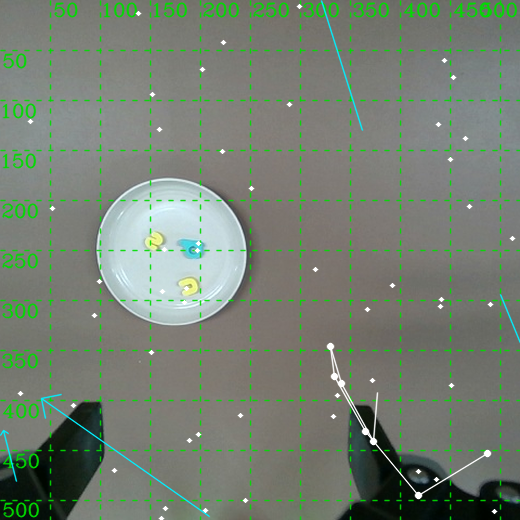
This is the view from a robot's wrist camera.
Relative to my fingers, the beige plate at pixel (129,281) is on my left.
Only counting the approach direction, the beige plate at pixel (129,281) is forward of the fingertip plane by 41.7 cm.
